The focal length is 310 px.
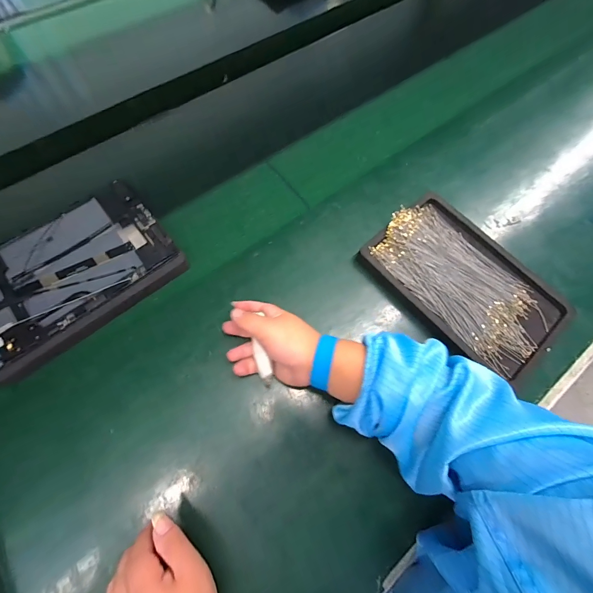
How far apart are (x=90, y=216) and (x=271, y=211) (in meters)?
0.241

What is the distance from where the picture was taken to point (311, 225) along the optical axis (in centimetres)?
44.3

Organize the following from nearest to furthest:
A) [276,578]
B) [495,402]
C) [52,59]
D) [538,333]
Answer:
[495,402] → [276,578] → [538,333] → [52,59]

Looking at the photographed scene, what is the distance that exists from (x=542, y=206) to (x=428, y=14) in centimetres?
145.3

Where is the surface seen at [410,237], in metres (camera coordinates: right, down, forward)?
(0.150, -0.078, 0.413)

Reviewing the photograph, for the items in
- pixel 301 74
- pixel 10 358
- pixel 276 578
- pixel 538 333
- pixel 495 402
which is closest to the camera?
pixel 495 402

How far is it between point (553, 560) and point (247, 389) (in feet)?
0.908

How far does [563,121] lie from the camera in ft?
1.745

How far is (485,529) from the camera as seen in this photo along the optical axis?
20.2 centimetres

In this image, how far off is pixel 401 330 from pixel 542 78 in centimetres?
60.0

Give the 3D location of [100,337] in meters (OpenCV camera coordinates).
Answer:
(-0.234, 0.049, 0.373)

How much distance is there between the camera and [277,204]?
0.459 meters

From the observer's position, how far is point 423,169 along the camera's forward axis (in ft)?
1.612

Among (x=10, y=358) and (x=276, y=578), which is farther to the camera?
(x=10, y=358)

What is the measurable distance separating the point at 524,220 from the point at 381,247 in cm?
23.2

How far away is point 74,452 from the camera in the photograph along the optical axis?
0.331 meters

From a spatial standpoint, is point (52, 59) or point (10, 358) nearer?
point (10, 358)

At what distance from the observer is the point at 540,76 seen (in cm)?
59.5

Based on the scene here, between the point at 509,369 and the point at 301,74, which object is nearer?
the point at 509,369

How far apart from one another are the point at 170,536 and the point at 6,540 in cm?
17.5

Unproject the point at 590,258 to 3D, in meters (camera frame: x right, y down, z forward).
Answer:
(0.425, -0.055, 0.451)

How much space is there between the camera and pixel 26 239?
0.401m

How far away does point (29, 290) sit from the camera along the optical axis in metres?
0.375
